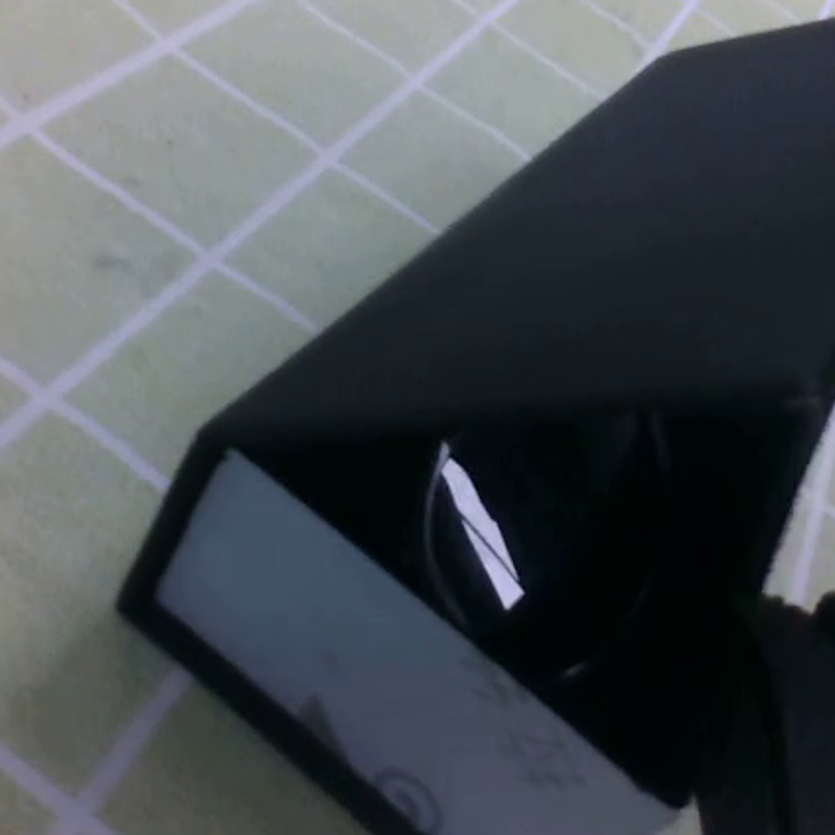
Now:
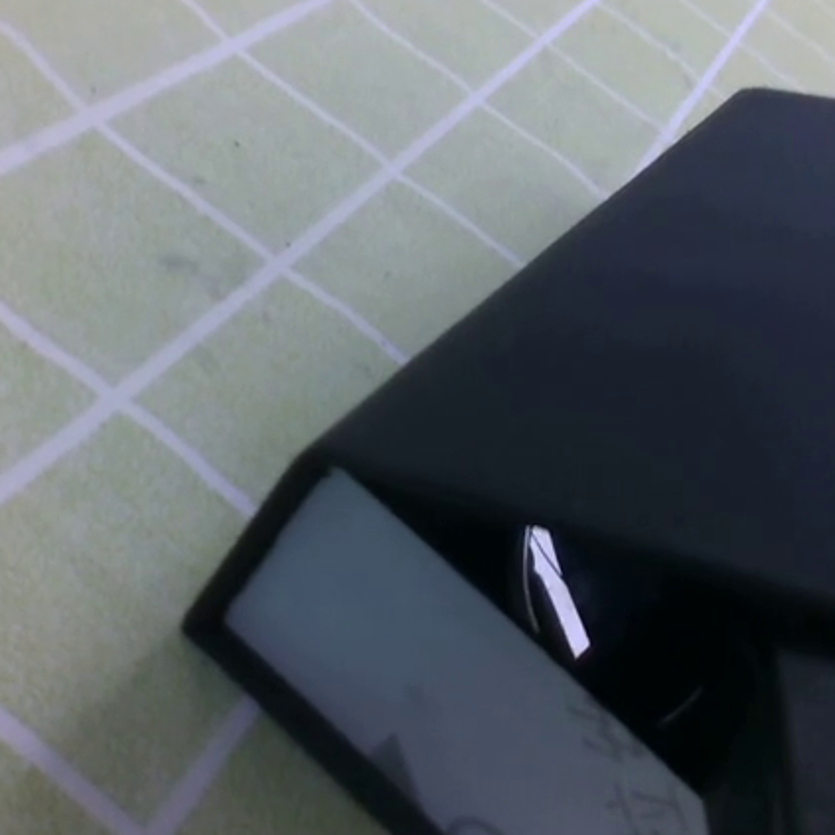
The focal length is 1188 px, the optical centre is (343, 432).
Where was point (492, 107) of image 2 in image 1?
[431, 90]
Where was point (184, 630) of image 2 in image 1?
[118, 610]
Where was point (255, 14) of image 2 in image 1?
[191, 12]
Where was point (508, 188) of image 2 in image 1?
[445, 170]
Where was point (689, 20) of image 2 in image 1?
out of view
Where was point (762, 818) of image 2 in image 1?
on the gripper
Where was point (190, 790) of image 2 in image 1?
[117, 760]
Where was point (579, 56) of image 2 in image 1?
[522, 32]
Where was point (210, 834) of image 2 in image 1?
[136, 799]
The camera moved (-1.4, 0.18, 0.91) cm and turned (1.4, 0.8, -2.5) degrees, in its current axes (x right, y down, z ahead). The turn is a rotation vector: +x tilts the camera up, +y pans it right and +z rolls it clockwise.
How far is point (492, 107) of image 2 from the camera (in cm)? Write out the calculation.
Match in image 1: (431, 90)
Lens distortion: small
With the camera's turn undone = (431, 90) rotated by (-1.4, -0.8, 2.5) degrees = (428, 125)
Disparity in x = 428 - 492 = -64 px
Pixels from centre = 428 - 343 = 85 px
Depth = (focal length · move right - pixels from centre · move ahead) / disparity = (1188 · (-1.4) - 85 · 0.91) / (-64) = (-1663.2 - 77.35) / (-64) = -1740.55 / (-64) = 27.2 cm
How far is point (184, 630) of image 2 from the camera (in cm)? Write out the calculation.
Match in image 1: (118, 610)
Lens distortion: small
With the camera's turn undone = (118, 610) rotated by (-1.4, -0.8, 2.5) degrees = (92, 630)
Disparity in x = 92 - 184 = -92 px
Pixels from centre = 92 - 343 = -251 px
Depth = (focal length · move right - pixels from centre · move ahead) / disparity = (1188 · (-1.4) - (-251) · 0.91) / (-92) = (-1663.2 - (-228.41)) / (-92) = -1434.79 / (-92) = 15.6 cm
